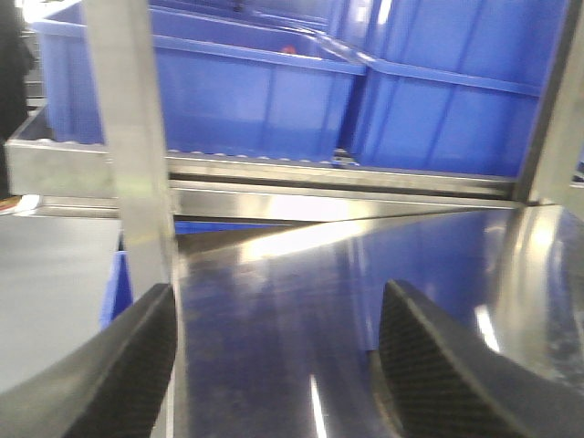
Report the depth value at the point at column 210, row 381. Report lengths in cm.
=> 39.8
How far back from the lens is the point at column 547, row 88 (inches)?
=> 26.5
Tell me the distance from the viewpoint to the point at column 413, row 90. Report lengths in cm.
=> 69.9
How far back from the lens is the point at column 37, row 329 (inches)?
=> 61.9
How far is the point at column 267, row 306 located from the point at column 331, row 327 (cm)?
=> 7.3
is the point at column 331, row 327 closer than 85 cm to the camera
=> Yes
